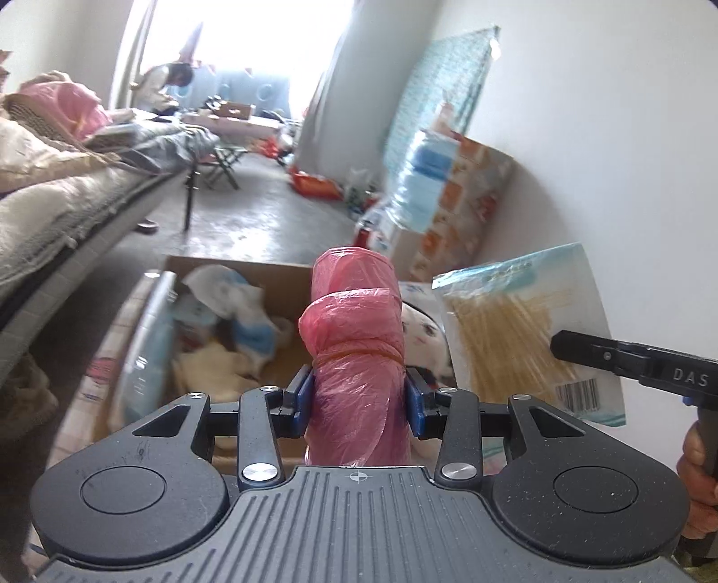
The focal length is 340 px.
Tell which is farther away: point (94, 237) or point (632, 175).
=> point (94, 237)
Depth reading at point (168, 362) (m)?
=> ~0.340 m
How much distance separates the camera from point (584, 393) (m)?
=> ~0.179 m
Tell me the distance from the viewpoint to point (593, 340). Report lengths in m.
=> ~0.175 m
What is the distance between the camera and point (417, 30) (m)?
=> ~2.089 m
